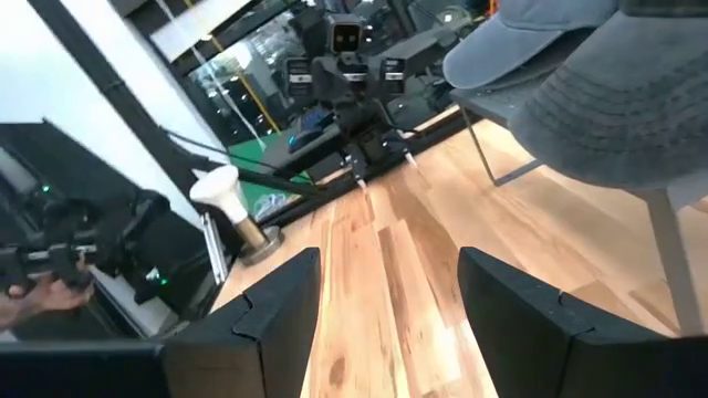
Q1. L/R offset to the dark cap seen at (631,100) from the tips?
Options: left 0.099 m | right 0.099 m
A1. right 0.099 m

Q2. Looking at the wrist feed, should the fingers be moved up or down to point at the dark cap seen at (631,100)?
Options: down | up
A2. up

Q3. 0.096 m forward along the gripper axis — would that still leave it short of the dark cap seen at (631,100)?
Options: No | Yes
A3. No

